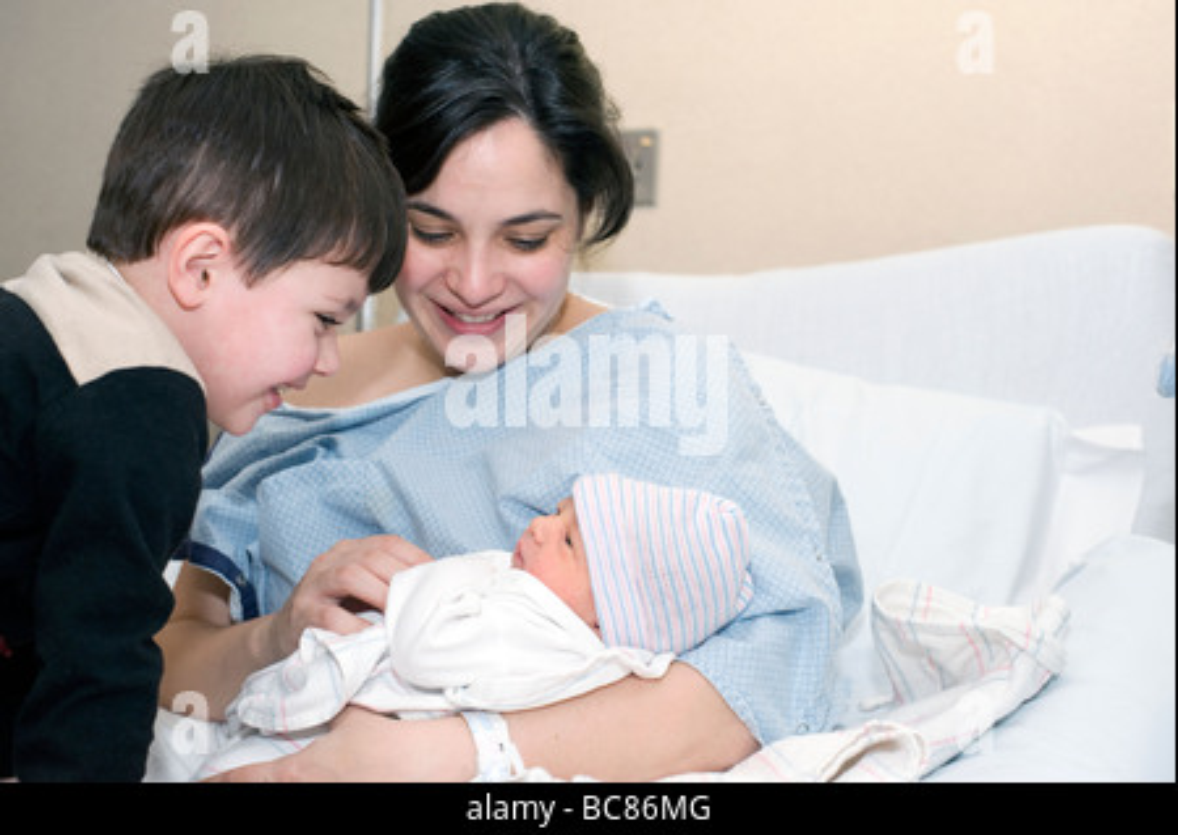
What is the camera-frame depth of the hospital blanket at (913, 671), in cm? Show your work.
Edges: (675, 778), (1066, 607)
Physical span parallel to the image plane: about 37.1 cm
Apparent span = sqrt((1066 - 675)^2 + (778 - 607)^2) = 427 px
Focal length: about 1250 px
Distance = focal length * physical span / apparent span = 1250 * 37.1 / 427 = 108.6 cm
